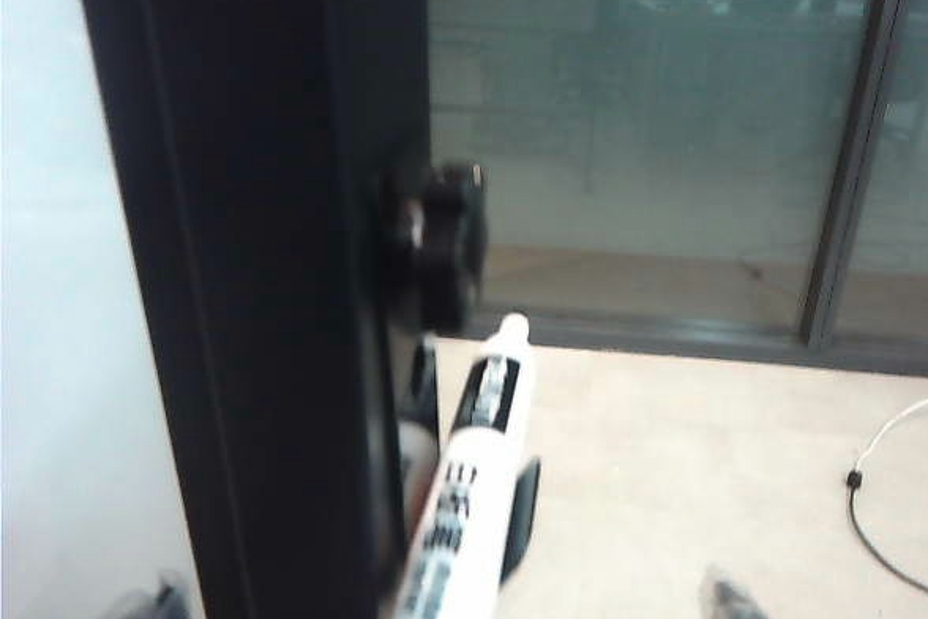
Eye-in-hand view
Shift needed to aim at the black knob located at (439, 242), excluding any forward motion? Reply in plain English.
You'd go 0.1 centimeters left and 4.3 centimeters up.
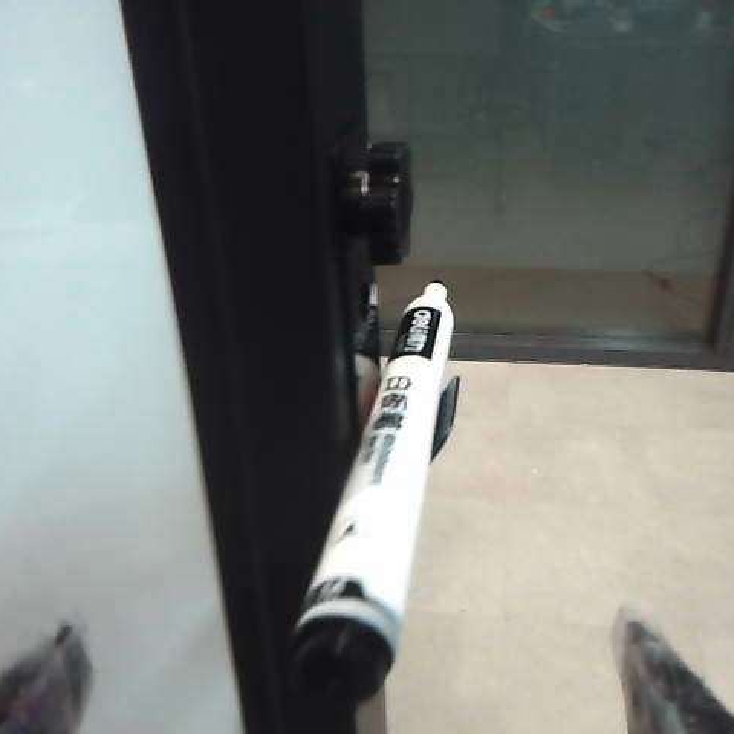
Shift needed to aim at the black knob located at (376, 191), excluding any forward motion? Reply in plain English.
You'd go 0.1 centimeters right and 4.4 centimeters up.
